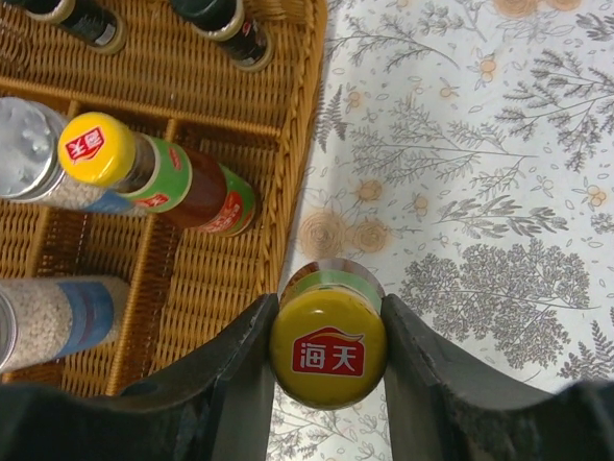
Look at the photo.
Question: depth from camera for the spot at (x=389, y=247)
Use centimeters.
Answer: 38cm

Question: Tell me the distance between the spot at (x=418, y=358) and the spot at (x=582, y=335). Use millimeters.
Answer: 344mm

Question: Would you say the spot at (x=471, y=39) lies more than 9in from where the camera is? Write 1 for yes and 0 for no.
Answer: 1

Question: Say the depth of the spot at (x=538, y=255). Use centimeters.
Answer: 36cm

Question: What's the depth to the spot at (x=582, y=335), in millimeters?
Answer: 355mm

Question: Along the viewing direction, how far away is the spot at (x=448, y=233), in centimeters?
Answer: 38cm

